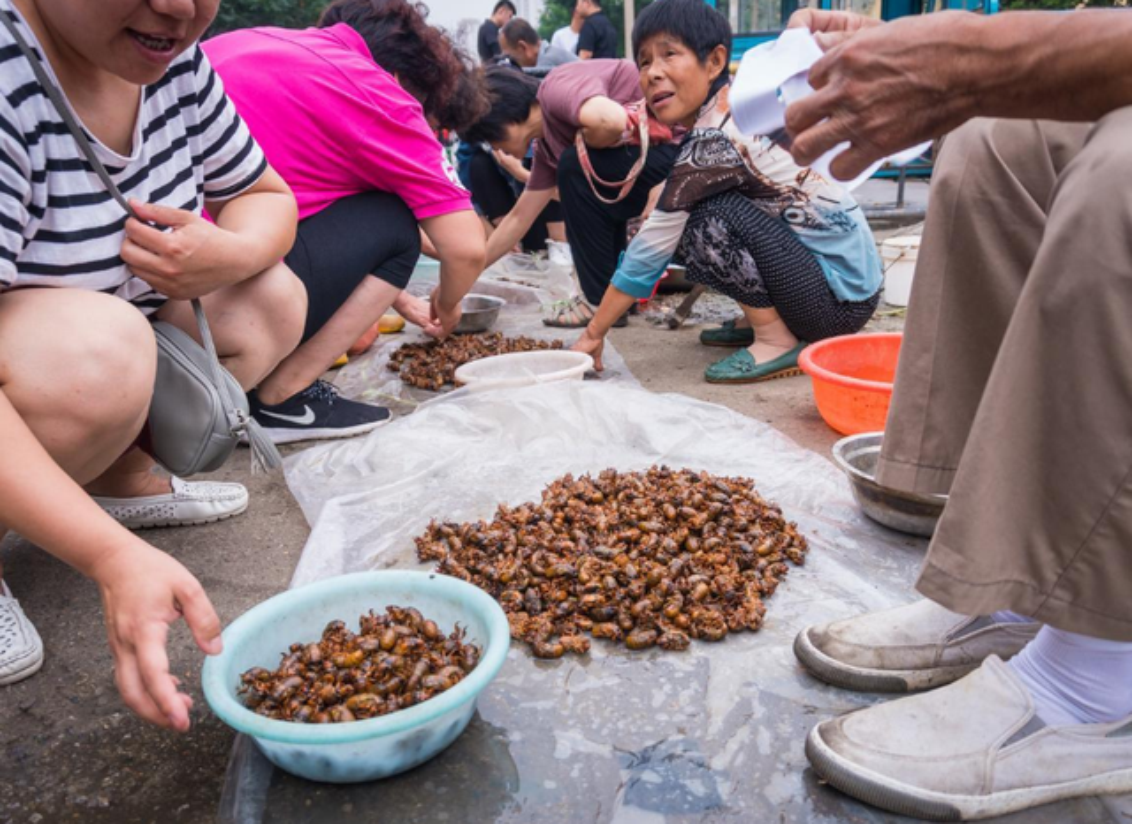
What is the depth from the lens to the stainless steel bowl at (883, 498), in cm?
216.6
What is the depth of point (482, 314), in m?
4.730
